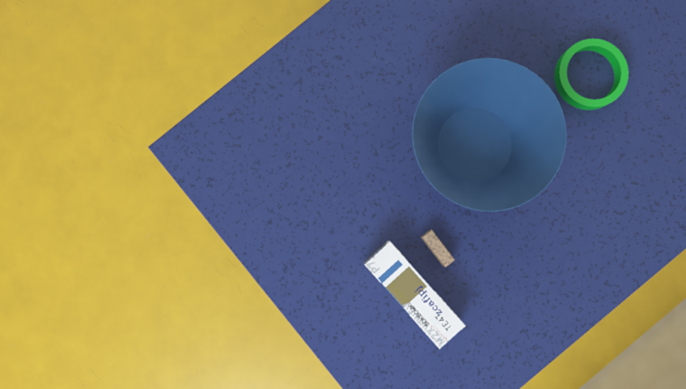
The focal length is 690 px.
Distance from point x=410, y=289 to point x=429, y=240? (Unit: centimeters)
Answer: 7.5 centimeters
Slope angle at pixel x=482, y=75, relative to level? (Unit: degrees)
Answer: 66°
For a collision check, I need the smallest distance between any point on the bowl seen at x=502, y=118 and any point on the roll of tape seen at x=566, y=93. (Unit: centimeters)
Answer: 7.1 centimeters
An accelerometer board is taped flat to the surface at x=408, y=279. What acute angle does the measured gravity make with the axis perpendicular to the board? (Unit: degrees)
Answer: 0°
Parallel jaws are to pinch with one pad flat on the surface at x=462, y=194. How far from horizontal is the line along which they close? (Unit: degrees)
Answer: 25°
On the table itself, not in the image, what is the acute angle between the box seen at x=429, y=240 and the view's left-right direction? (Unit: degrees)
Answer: 53°
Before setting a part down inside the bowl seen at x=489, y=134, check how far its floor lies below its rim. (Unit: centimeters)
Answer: 9.9 centimeters
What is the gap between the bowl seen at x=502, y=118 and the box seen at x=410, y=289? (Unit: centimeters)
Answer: 9.8 centimeters
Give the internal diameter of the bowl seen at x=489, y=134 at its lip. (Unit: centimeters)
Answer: 19.5 centimeters
